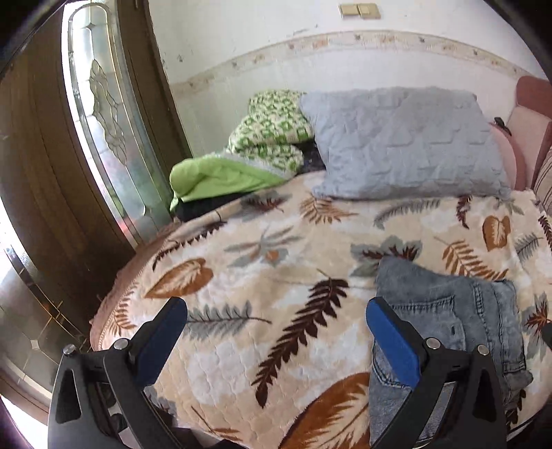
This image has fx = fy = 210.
In this photo, does the point at x=431, y=152 lie less than 20cm from the point the shot was taken from?
Answer: no
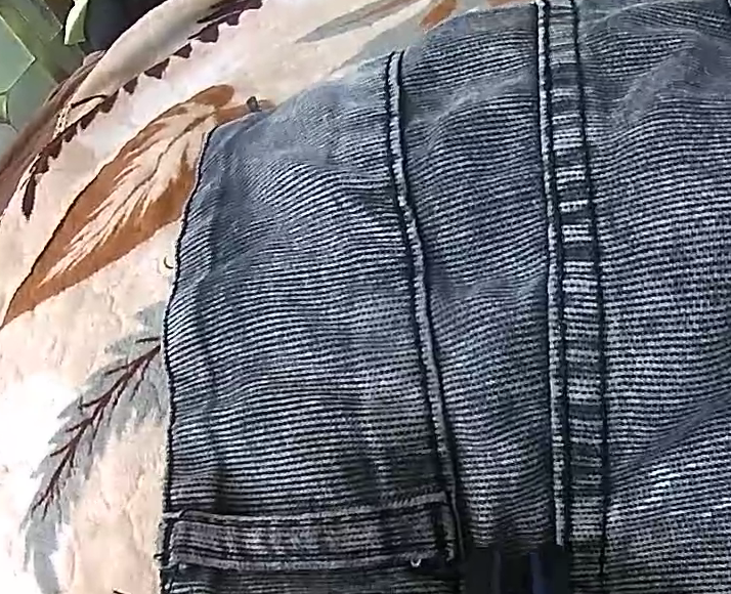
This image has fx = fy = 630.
In this photo, does the point at x=345, y=241 lie less than 9cm from the point the shot was taken from?
Answer: no
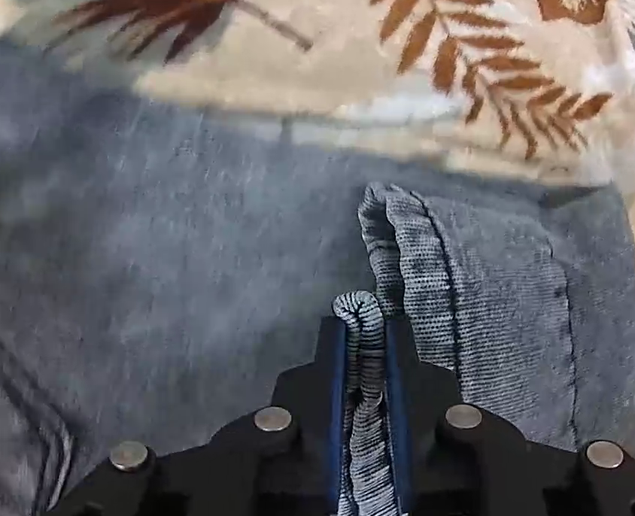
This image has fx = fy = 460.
In this photo, does the point at x=505, y=471 lie less than 10cm from the point the shot was taken from?
Answer: yes
